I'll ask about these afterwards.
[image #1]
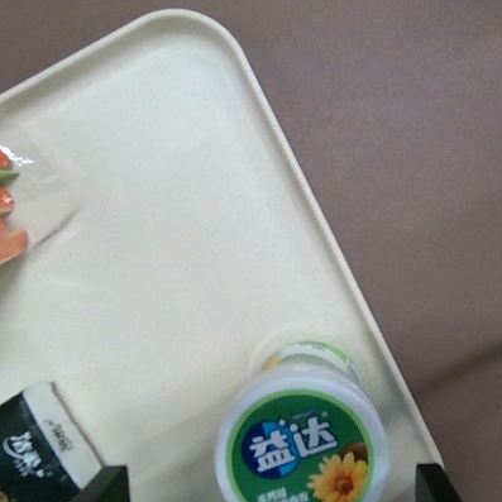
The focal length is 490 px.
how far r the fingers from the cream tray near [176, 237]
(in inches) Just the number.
4.9
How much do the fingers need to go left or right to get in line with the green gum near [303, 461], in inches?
right: 0.3
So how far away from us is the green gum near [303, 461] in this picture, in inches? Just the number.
5.9
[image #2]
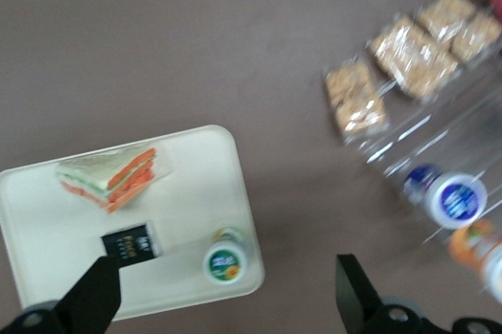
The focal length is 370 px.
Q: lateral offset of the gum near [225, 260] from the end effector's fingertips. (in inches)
left: 1.2
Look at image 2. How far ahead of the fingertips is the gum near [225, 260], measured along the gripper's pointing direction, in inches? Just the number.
12.3
